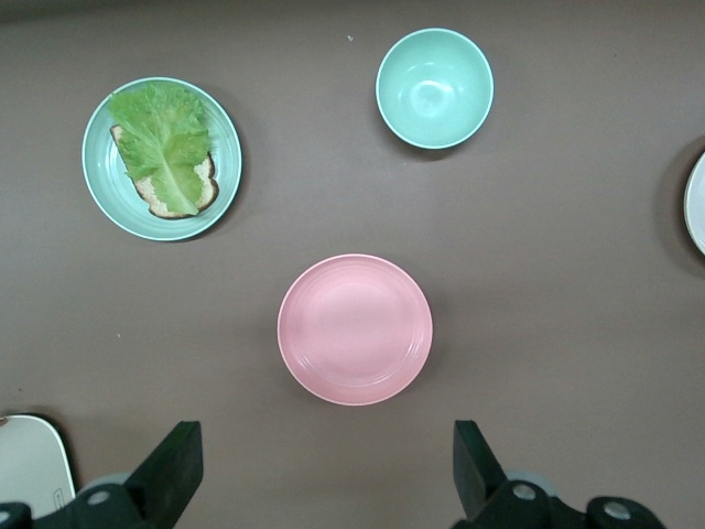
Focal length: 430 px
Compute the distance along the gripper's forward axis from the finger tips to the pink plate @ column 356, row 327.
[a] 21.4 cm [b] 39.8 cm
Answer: [b] 39.8 cm
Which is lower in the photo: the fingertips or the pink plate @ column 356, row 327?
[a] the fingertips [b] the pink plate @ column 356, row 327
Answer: [a] the fingertips
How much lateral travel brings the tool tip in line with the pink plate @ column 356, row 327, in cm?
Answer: 1.0 cm right
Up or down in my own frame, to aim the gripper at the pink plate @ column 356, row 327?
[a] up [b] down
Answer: [b] down
